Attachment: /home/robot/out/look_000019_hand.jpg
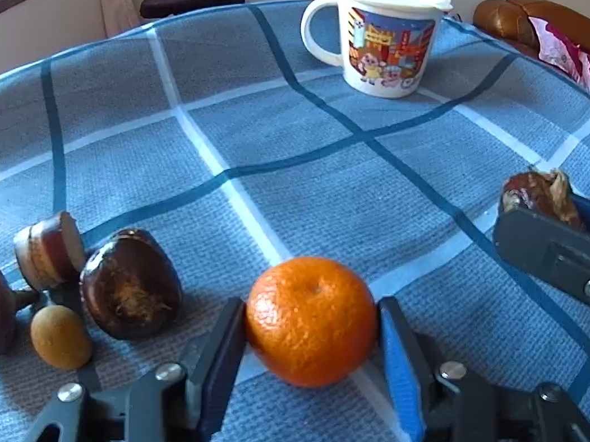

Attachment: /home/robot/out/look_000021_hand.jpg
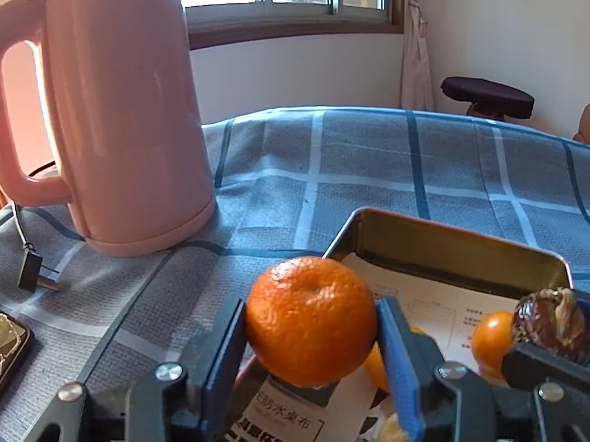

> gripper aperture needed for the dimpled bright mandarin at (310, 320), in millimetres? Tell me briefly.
About 43mm, judging by the image.
